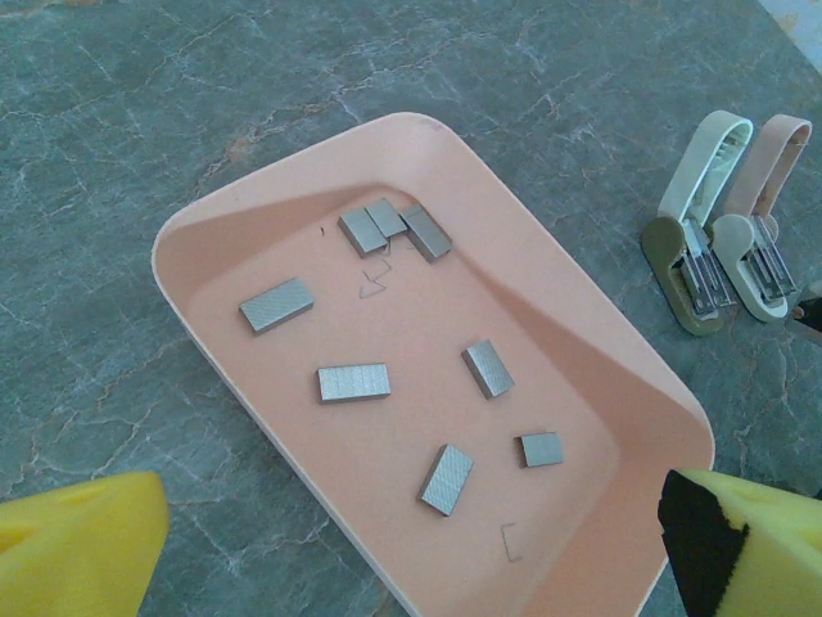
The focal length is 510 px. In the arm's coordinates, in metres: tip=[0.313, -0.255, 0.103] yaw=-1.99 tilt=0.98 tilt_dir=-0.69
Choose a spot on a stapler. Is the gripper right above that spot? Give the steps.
Stapler: pixel (726, 238)
Spot straight below the gripper: (313, 529)
Gap right in the image ≈ 0.228 m
Gap up in the image ≈ 0.161 m
Image right, in the arm's axes = (cos(yaw), sin(yaw)) = (cos(-1.99), sin(-1.99)) = (-0.407, -0.913)
Image up, in the arm's axes = (-sin(yaw), cos(yaw)) = (0.913, -0.407)
Move = gap right × image right + gap up × image up = 0.228 × (-0.407, -0.913) + 0.161 × (0.913, -0.407) = (0.054, -0.274) m
New position = tip + move = (0.313, -0.255) + (0.054, -0.274) = (0.367, -0.529) m
Distance to move = √(0.054² + (-0.274)²) = 0.279 m
Lined up (within 0.02 m)? 0.279 ≥ 0.02, so no
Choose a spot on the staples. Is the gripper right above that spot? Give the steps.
Staples: pixel (353, 382)
Spot straight below the gripper: (313, 529)
Gap right in the image ≈ 0.009 m
Gap up in the image ≈ 0.050 m
Image right, in the arm's axes = (cos(yaw), sin(yaw)) = (cos(-1.99), sin(-1.99)) = (-0.407, -0.913)
Image up, in the arm's axes = (-sin(yaw), cos(yaw)) = (0.913, -0.407)
Move = gap right × image right + gap up × image up = 0.009 × (-0.407, -0.913) + 0.050 × (0.913, -0.407) = (0.042, -0.029) m
New position = tip + move = (0.313, -0.255) + (0.042, -0.029) = (0.355, -0.284) m
Distance to move = √(0.042² + (-0.029)²) = 0.051 m
Lined up (within 0.02 m)? 0.051 ≥ 0.02, so no
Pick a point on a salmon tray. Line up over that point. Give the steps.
Salmon tray: pixel (231, 225)
Spot straight below the gripper: (313, 529)
Gap right in the image ≈ -0.042 m
Gap up in the image ≈ 0.093 m
Image right, in the arm's axes = (cos(yaw), sin(yaw)) = (cos(-1.99), sin(-1.99)) = (-0.407, -0.913)
Image up, in the arm's axes = (-sin(yaw), cos(yaw)) = (0.913, -0.407)
Move = gap right × image right + gap up × image up = -0.042 × (-0.407, -0.913) + 0.093 × (0.913, -0.407) = (0.102, 0.000) m
New position = tip + move = (0.313, -0.255) + (0.102, 0.000) = (0.415, -0.255) m
Distance to move = √(0.102² + 0.000²) = 0.102 m
Already lined up (within 0.02 m)? 0.102 ≥ 0.02, so no
